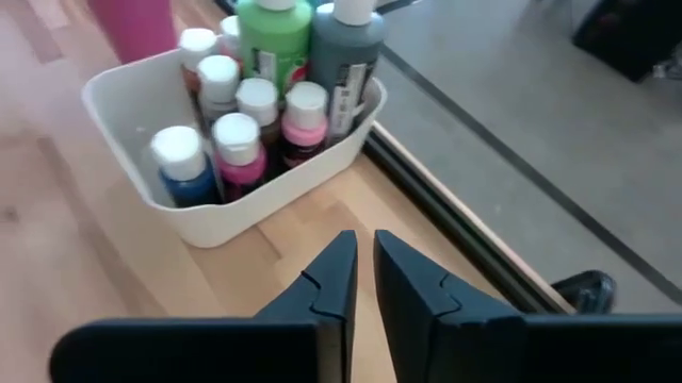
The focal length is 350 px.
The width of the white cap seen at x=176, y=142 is 2.7 centimetres.
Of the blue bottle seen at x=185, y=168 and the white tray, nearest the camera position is the blue bottle.
